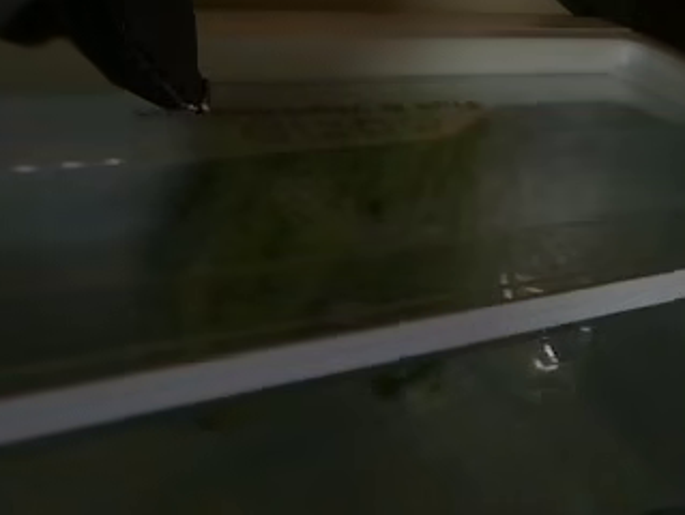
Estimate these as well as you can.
[INFO] depth reading for the spot at [226, 166]: 36.1 cm.
[INFO] nearer item, the spot at [484, 314] vs the spot at [297, 164]: The spot at [484, 314].
[INFO] line length the spot at [299, 219] to the spot at [402, 153]: 8.6 cm.
